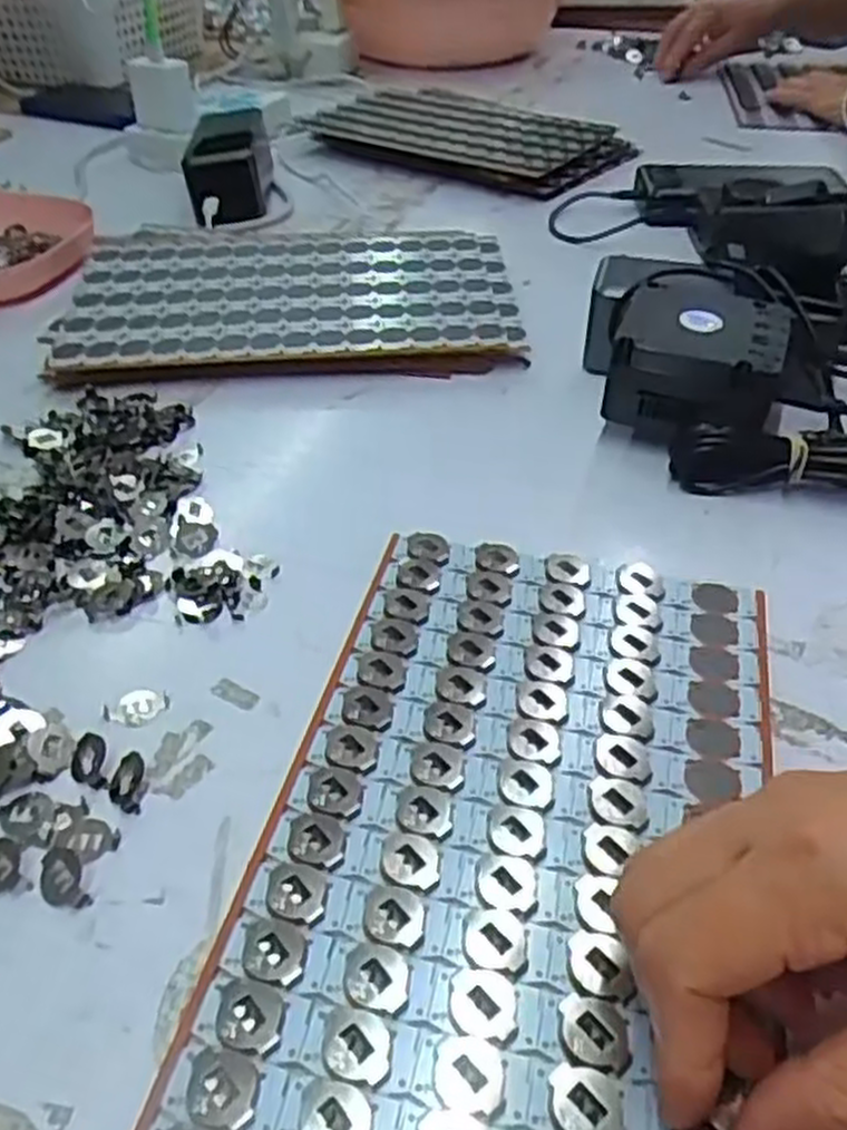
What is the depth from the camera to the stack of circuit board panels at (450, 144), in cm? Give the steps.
Opposite edges: (322, 111), (605, 171)
Physical size across the line of sight ≈ 25.8 cm
Size in the image = √((605 - 322)² + (171 - 111)²) = 289 px
Focal length ≈ 890 px
Distance from the camera = focal length × physical size / size in the image = 890 × 25.8 / 289 = 79.5 cm
